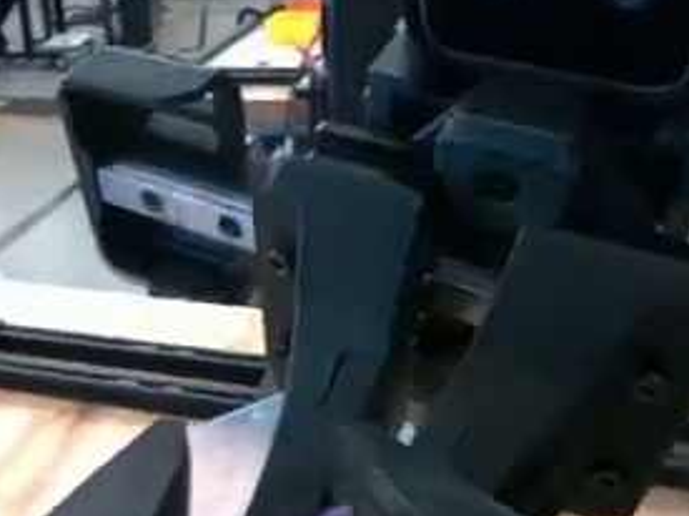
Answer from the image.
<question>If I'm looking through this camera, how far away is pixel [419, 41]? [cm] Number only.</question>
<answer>15.0</answer>
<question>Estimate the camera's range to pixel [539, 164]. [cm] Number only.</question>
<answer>13.7</answer>
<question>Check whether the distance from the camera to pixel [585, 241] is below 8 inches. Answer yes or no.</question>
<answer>yes</answer>
